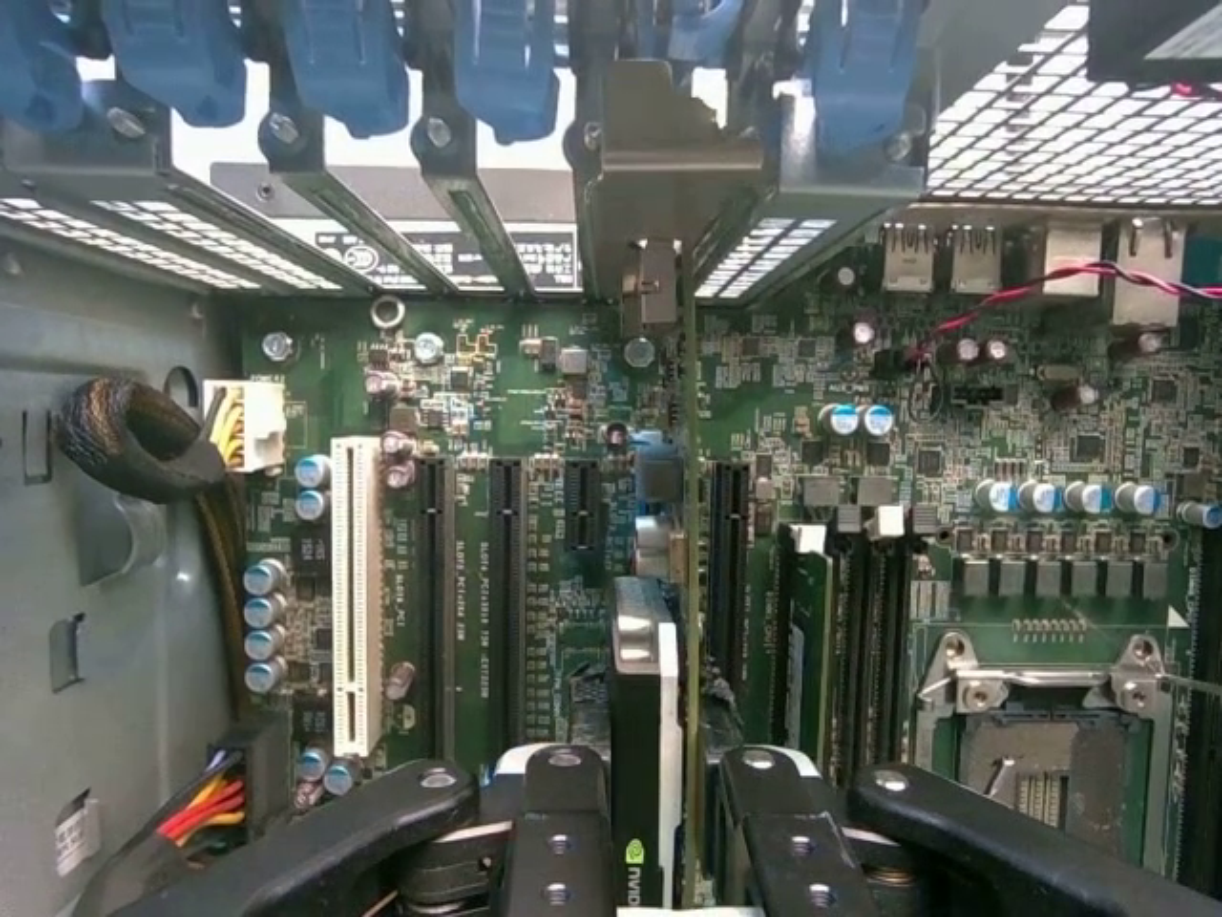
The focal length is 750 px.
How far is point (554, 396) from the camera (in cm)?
21.0
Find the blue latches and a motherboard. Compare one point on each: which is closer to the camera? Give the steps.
Blue latches: pixel (344, 58), depth ≈ 8.4 cm
Motherboard: pixel (495, 384), depth ≈ 21.0 cm
Comparison: 8.4 < 21.0
Closer to the camera: blue latches
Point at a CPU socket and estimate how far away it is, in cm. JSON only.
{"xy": [1041, 726], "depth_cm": 21.7}
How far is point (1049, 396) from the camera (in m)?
0.212
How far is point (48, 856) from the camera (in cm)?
14.8
